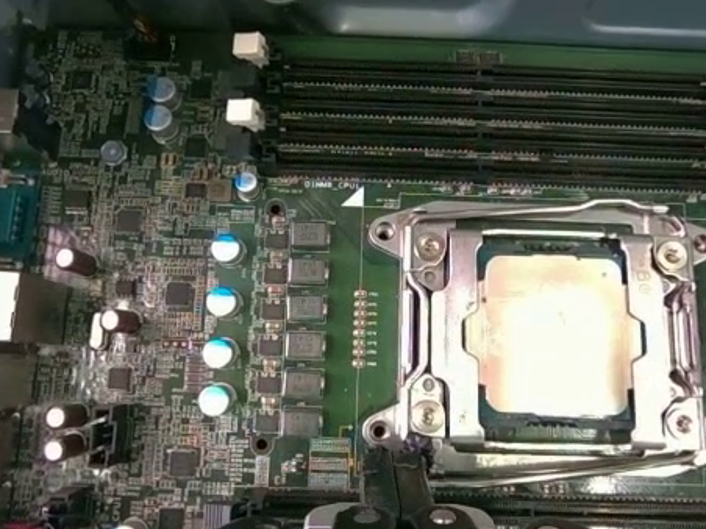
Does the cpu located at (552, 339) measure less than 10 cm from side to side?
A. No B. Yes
B. Yes
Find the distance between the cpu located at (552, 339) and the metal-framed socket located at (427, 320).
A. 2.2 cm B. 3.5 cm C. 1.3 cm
B. 3.5 cm
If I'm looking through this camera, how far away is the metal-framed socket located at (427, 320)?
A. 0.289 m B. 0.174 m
B. 0.174 m
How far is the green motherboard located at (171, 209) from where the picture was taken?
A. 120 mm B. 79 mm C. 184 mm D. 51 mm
C. 184 mm
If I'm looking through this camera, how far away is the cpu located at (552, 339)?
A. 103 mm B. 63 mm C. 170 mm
C. 170 mm
